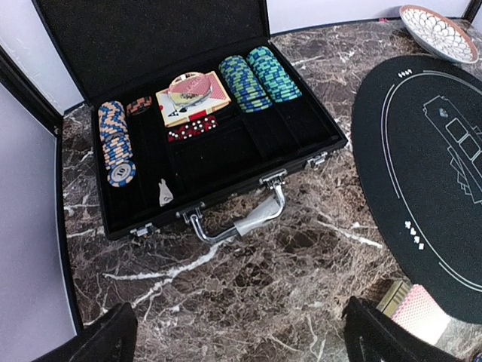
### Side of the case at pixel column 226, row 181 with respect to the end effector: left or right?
Left, as far as I can tell.

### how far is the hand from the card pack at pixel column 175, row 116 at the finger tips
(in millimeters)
Around 276 millimeters to the card pack at pixel column 175, row 116.

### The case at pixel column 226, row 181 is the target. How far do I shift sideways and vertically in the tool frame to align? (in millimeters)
To line the gripper up with the case at pixel column 226, row 181 in its own frame, it should move 12 millimeters to the left and 21 millimeters down.

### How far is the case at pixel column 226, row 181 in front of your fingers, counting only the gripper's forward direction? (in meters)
0.182 meters from the fingertips.

